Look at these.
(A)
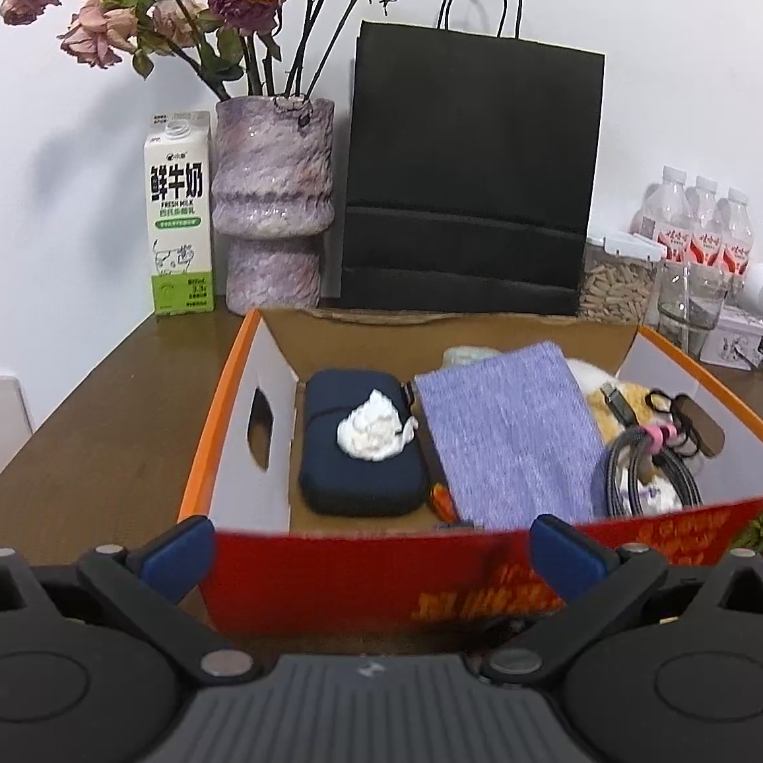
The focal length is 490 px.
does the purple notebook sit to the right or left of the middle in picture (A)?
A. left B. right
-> B. right
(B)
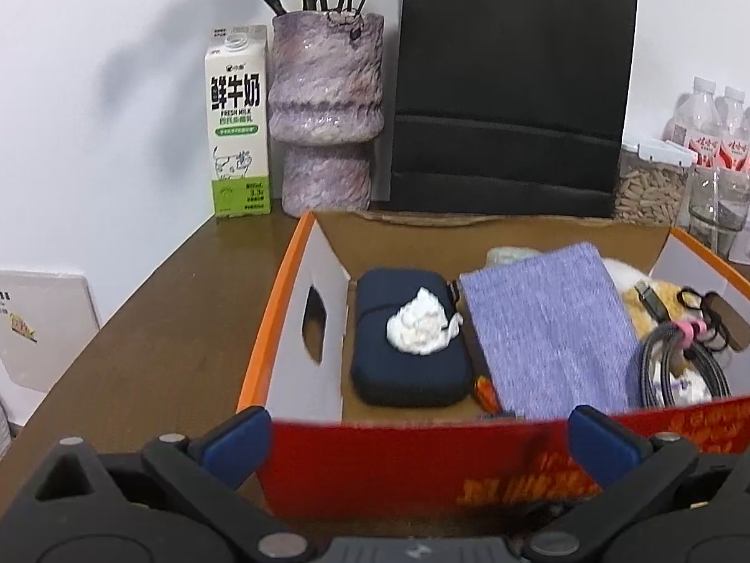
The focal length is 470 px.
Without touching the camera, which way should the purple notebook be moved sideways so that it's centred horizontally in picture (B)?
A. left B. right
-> A. left
